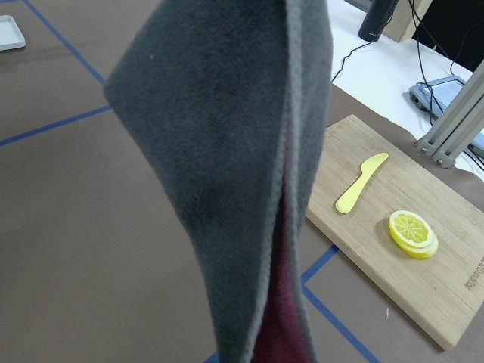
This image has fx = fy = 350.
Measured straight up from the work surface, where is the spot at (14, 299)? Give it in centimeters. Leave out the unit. 0.0
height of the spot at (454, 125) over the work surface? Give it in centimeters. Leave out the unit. 7.6
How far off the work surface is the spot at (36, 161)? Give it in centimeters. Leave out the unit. 0.0
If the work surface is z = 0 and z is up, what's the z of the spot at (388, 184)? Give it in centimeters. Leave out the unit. 1.5
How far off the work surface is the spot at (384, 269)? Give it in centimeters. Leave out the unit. 1.5
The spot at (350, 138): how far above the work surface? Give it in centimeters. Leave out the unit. 1.5
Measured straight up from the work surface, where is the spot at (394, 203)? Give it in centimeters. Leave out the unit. 1.6
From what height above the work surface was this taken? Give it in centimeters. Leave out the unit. 38.2
